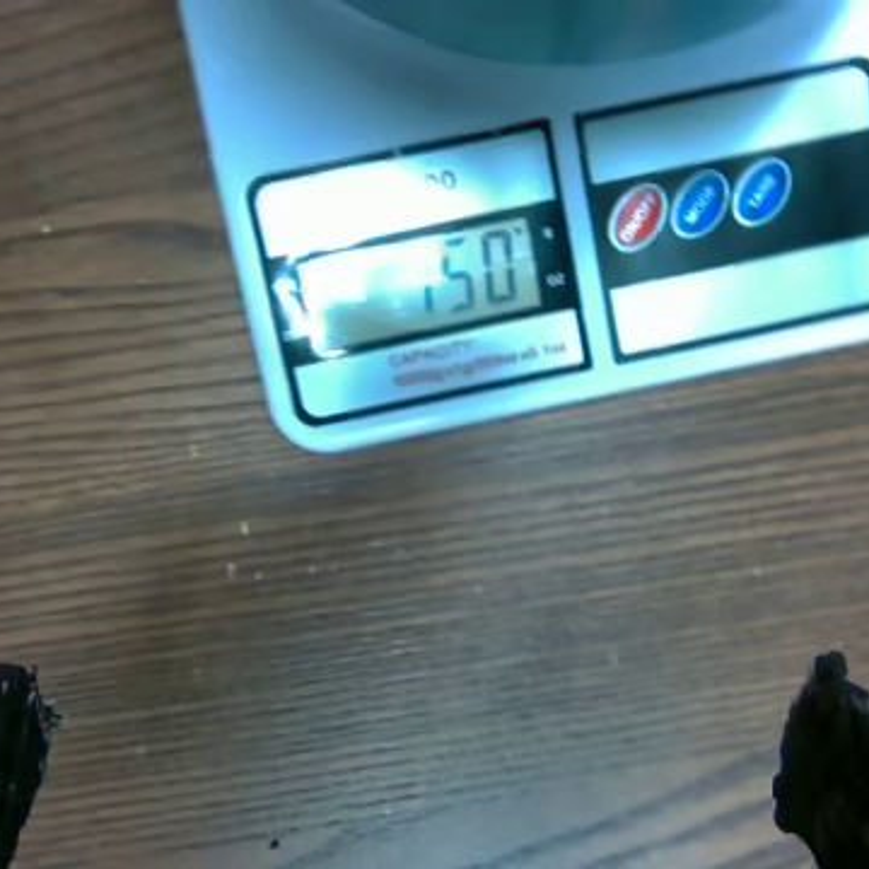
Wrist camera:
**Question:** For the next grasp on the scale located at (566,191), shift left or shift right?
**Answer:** Right

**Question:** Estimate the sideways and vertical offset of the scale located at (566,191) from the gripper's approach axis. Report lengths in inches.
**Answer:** Right: 1.2 in and up: 1.7 in

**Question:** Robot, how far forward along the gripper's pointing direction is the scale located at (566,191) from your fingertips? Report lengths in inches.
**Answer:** 4.3 in

